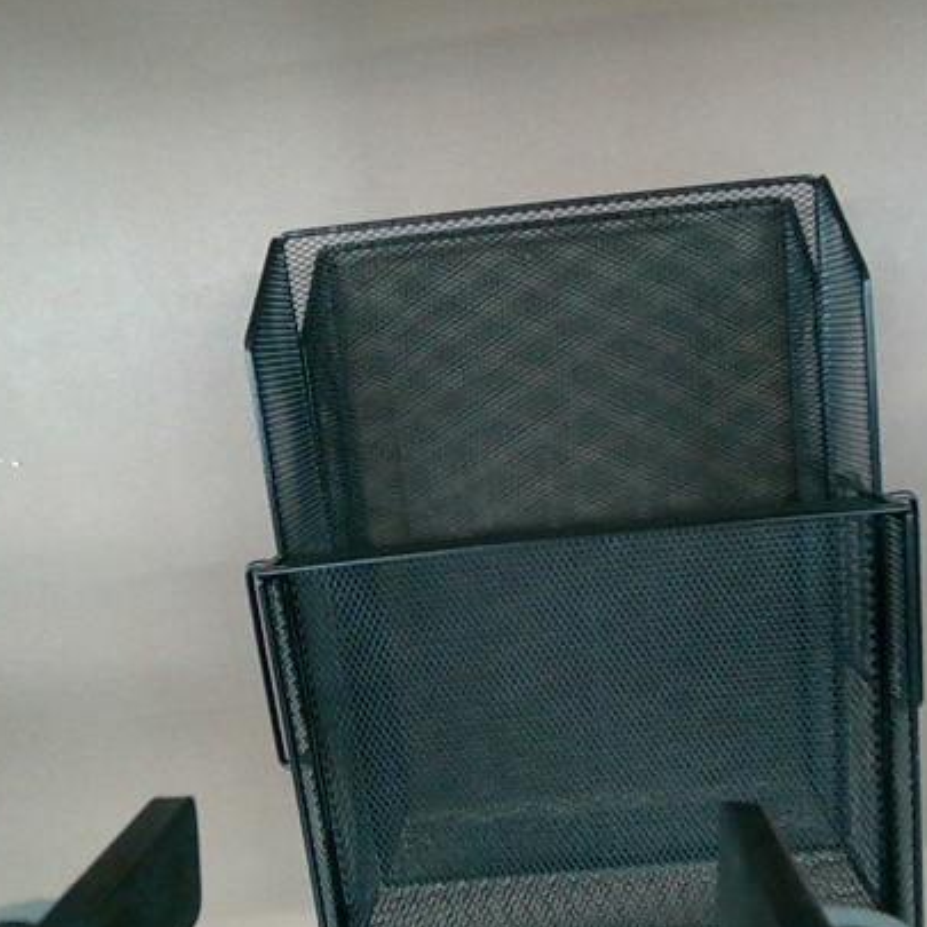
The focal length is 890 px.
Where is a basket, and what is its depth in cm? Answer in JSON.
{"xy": [477, 658], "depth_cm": 48.2}
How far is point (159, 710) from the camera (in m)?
0.51
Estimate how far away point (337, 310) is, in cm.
46.3
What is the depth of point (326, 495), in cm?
42.9
